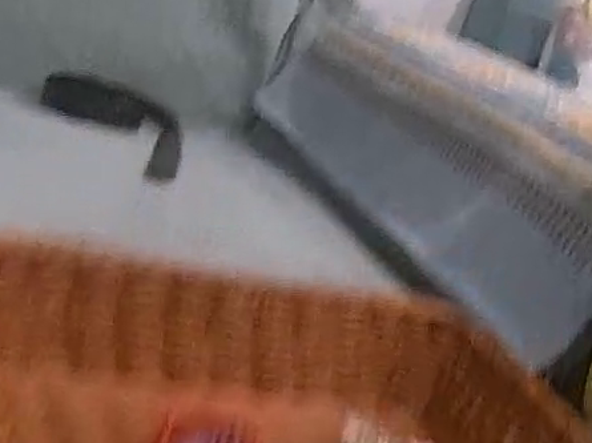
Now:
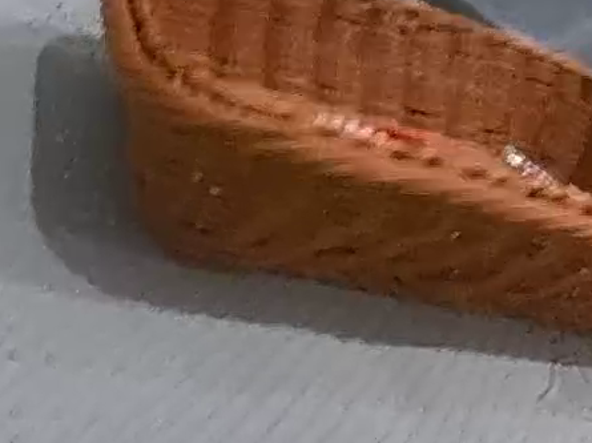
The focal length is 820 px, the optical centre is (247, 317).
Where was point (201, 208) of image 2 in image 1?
out of view
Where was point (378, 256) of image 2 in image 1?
out of view
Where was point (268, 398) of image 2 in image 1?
out of view
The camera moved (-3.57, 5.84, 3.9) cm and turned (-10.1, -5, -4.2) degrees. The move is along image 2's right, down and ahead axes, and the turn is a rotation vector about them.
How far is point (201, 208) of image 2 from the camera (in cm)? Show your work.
Same point in image 1: out of view, so can't triangulate
Estimated depth ≈ 22.4 cm
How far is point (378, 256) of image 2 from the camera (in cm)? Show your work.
Same point in image 1: out of view, so can't triangulate
Estimated depth ≈ 24.7 cm
